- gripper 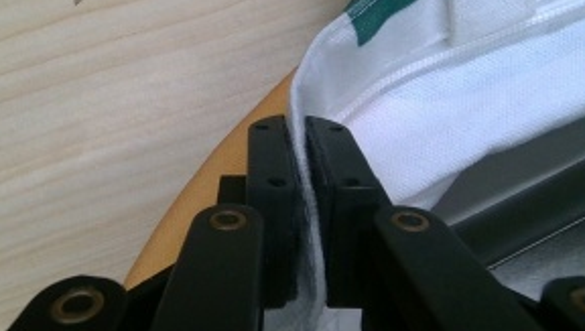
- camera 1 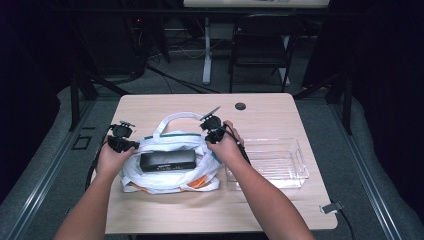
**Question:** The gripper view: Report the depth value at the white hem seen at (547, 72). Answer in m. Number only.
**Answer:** 0.125

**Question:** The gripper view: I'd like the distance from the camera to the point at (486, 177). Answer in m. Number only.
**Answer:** 0.144

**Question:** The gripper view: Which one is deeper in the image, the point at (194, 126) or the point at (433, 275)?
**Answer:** point at (194, 126)

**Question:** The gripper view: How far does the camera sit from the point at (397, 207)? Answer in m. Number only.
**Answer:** 0.081

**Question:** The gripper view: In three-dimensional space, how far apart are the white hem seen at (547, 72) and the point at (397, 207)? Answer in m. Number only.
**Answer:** 0.076

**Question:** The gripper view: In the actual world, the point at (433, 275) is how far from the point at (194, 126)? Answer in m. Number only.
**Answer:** 0.116

